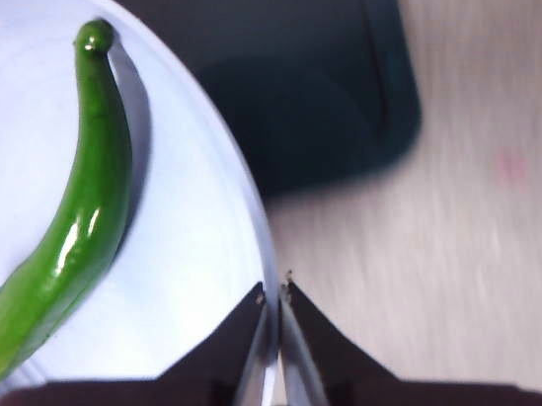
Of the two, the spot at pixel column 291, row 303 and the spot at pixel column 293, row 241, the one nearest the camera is the spot at pixel column 291, row 303.
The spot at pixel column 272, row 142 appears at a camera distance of 205 mm.
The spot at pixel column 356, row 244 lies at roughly 198 mm from the camera.
